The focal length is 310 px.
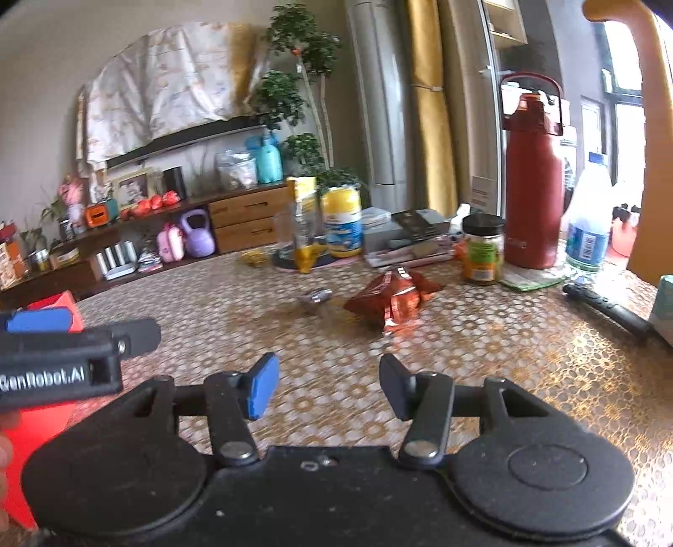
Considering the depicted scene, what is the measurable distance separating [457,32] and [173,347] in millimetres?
1606

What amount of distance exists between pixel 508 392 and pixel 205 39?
1942 mm

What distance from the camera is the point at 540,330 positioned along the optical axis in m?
0.284

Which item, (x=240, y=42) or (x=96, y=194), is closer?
(x=240, y=42)

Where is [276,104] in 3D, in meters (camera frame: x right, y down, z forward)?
(-0.281, -0.920, 1.384)

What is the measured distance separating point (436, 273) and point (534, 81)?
1671 mm

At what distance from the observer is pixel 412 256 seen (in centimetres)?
48.0

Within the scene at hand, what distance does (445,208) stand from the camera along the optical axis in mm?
1478

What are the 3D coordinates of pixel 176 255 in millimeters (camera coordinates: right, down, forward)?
(-836, -169, 1545)

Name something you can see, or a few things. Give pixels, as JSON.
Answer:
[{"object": "black remote", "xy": [610, 312]}]

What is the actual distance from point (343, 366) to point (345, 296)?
134 mm

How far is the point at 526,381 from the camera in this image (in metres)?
0.229

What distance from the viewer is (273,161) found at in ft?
5.046

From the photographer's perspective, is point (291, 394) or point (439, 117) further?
point (439, 117)

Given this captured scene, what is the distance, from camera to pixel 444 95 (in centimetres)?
126.4

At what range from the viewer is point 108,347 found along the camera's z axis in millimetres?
98

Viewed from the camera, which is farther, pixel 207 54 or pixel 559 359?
pixel 207 54

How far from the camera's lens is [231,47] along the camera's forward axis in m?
1.296
